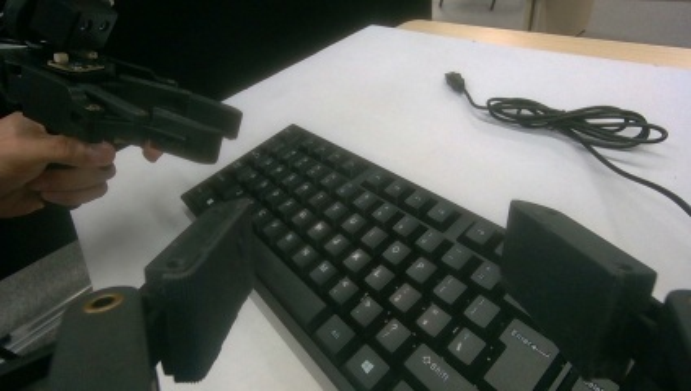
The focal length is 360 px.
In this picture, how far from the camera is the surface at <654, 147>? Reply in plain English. The distance from the camera to the surface at <654, 147> is 25.7 centimetres.
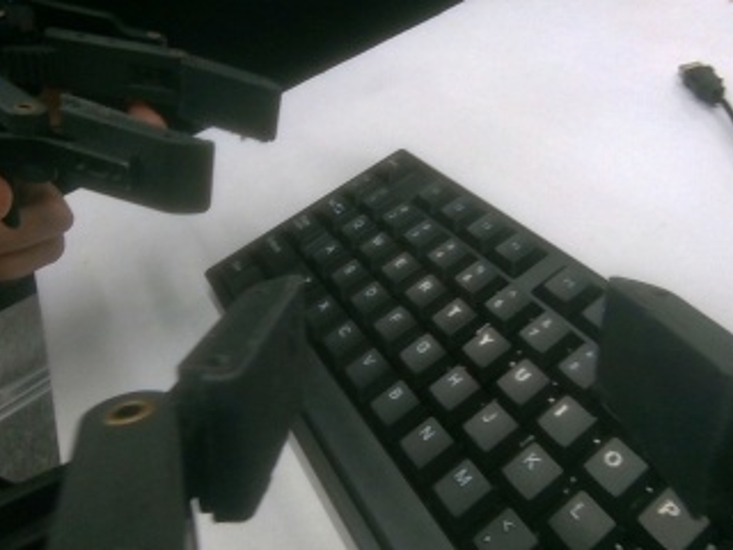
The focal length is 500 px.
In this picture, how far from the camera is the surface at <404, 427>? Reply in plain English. The distance from the camera to the surface at <404, 427> is 17.0 centimetres.
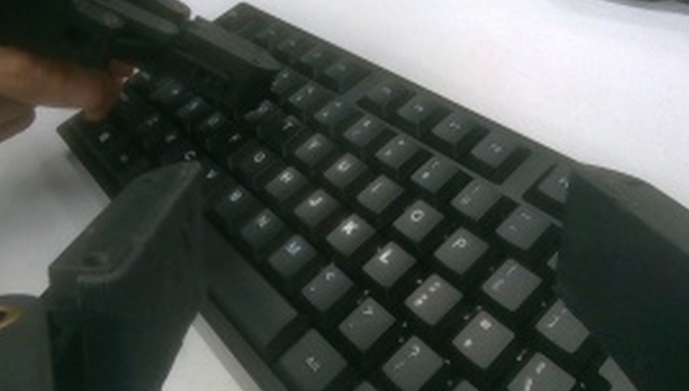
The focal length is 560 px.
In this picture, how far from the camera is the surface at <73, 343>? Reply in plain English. The distance from the camera to the surface at <73, 343> is 6.7 centimetres.
